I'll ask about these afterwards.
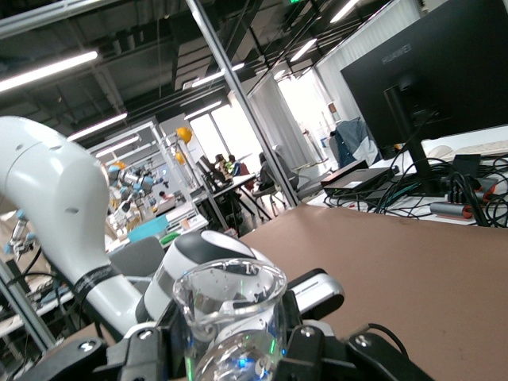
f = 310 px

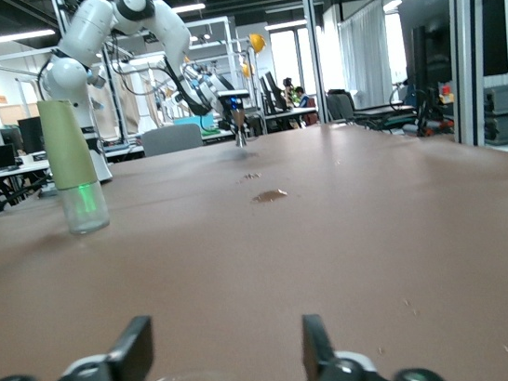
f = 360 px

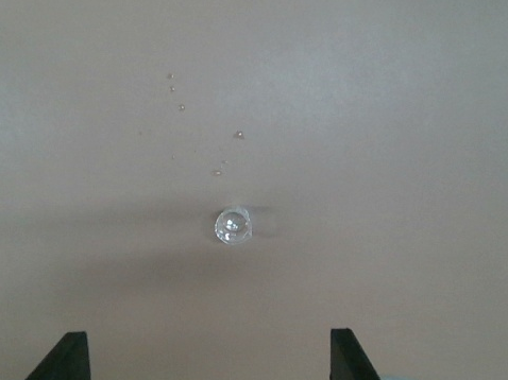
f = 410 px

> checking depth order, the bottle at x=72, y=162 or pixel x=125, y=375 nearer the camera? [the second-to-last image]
pixel x=125, y=375
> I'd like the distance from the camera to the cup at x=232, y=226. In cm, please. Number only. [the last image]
63.9
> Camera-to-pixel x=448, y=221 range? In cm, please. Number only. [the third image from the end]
70.6
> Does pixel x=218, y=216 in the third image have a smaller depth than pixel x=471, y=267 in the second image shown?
nope
